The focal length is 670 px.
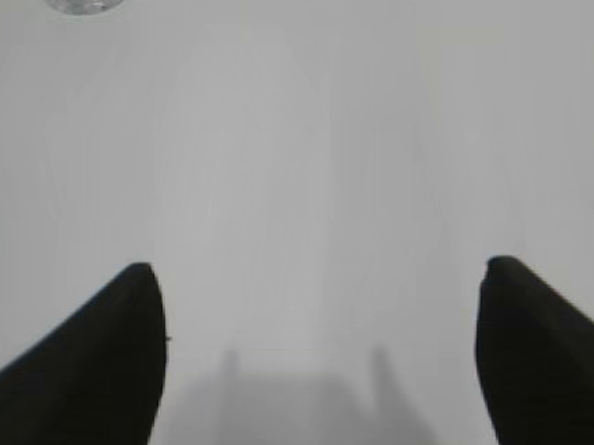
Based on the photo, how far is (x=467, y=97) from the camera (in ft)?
1.14

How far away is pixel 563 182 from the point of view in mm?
315

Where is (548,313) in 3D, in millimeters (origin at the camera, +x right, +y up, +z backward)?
(36, -13, -96)

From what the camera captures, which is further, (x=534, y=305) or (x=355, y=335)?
(x=355, y=335)

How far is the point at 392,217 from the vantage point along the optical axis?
30.9 centimetres

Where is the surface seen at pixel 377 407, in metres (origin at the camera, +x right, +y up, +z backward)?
(0.031, -0.071, -0.262)

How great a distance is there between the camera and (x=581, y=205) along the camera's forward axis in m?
0.31

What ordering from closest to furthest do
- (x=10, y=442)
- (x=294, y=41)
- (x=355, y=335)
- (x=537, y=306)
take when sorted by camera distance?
1. (x=10, y=442)
2. (x=537, y=306)
3. (x=355, y=335)
4. (x=294, y=41)

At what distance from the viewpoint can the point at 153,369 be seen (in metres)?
0.12

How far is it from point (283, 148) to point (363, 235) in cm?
6.5

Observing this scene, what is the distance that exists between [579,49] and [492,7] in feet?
0.19

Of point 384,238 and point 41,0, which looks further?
point 41,0

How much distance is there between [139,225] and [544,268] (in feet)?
0.60

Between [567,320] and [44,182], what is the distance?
0.29 metres

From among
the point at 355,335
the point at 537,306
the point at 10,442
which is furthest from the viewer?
the point at 355,335

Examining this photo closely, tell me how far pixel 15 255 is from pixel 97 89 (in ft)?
0.34

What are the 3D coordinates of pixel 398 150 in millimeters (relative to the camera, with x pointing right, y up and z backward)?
(50, 36, -331)

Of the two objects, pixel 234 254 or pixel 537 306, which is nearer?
pixel 537 306

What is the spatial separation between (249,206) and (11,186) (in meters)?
0.12

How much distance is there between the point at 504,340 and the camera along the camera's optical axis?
106 mm

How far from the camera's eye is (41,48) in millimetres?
383

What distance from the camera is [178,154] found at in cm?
33.6

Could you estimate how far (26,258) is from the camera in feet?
1.01
